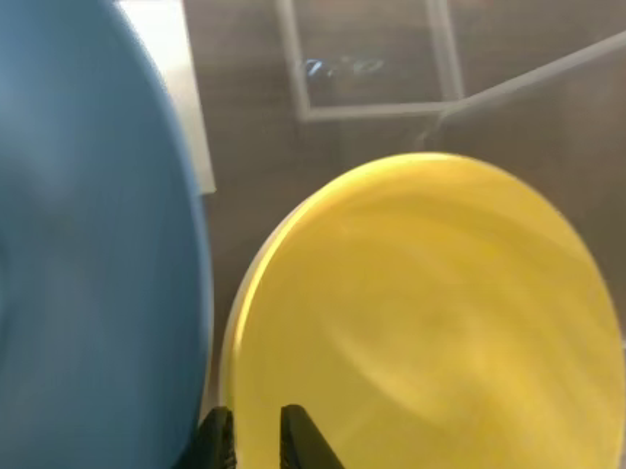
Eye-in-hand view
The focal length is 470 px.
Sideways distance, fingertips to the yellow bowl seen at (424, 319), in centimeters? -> Right: 5.3 cm.
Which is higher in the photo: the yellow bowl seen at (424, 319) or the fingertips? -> The yellow bowl seen at (424, 319).
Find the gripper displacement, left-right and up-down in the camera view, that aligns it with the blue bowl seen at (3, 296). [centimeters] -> Left: 6.9 cm and up: 0.8 cm.
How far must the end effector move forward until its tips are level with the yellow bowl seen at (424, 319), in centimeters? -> 5.7 cm.
